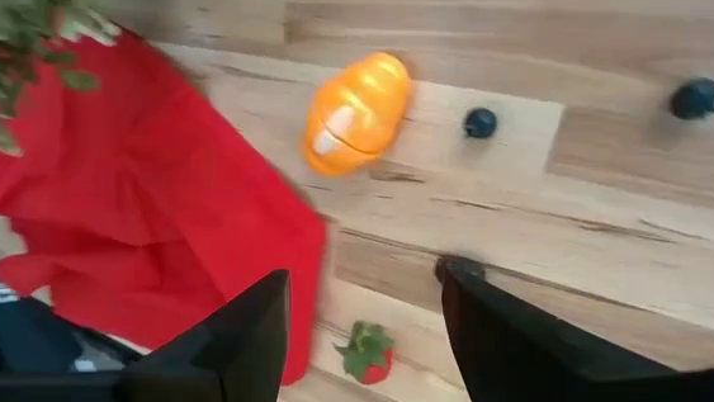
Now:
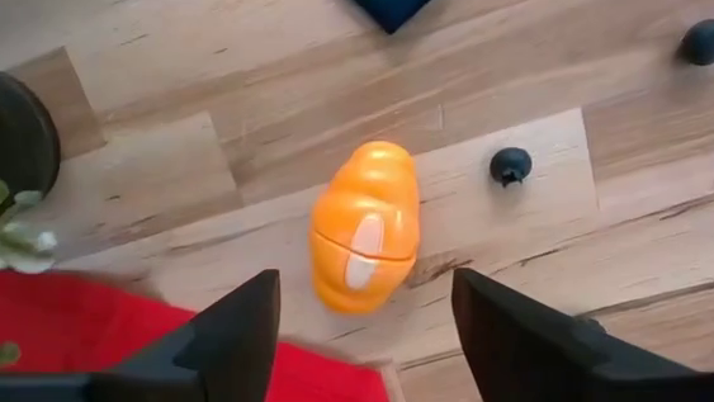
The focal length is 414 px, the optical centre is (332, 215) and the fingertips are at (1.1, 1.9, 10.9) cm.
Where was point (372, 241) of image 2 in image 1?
[341, 127]
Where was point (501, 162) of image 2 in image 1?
[472, 118]
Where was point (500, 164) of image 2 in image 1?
[471, 118]
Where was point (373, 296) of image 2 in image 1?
[335, 167]
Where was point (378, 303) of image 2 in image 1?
[340, 176]
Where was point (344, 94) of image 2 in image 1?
[388, 4]
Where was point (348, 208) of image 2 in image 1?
[337, 95]
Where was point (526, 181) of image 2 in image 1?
[491, 144]
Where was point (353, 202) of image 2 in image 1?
[343, 92]
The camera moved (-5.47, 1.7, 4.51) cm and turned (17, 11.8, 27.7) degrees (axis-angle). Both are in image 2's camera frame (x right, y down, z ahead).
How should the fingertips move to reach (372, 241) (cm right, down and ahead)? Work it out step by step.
Same point in image 1: (341, 127)
Lens distortion: small
Without the rotation = (341, 127) rotated by (-17, -11.8, -27.7) degrees = (245, 273)
Parallax in x = 245 - 372 = -127 px
Pixels from centre = 245 - 332 = -87 px
Depth = (focal length * move right - pixels from centre * move ahead) / parallax = (414 * (-5.47) - (-87) * 4.51) / (-127) = (-2264.58 - (-392.37)) / (-127) = -1872.21 / (-127) = 14.7 cm
Right of the camera = (x - centre x) * depth / focal length = (372 - 332) * 14.7 / 414 = 1.4 cm
Down from the camera = (y - centre y) * depth / focal length = (241 - 215) * 14.7 / 414 = 0.9 cm
From the fingertips = (right, down, depth) - fingertips = (1.4, 0.9, 14.7) - (1.1, 1.9, 10.9) = (0.3, -1.0, 3.8) cm
Between the fingers? no
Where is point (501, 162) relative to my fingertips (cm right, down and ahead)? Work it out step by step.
Same point in image 1: (472, 118)
Lens distortion: small
Without the rotation = (472, 118) rotated by (-17, -11.8, -27.7) degrees = (353, 210)
Parallax in x = 353 - 501 = -148 px
Pixels from centre = 353 - 332 = 21 px
Depth = (focal length * move right - pixels from centre * move ahead) / parallax = (414 * (-5.47) - 21 * 4.51) / (-148) = (-2264.58 - 94.71) / (-148) = -2359.29 / (-148) = 15.9 cm
Right of the camera = (x - centre x) * depth / focal length = (501 - 332) * 15.9 / 414 = 6.5 cm
Down from the camera = (y - centre y) * depth / focal length = (162 - 215) * 15.9 / 414 = -2.0 cm
From the fingertips = (right, down, depth) - fingertips = (6.5, -2.0, 15.9) - (1.1, 1.9, 10.9) = (5.4, -3.9, 5.0) cm
Between the fingers? no
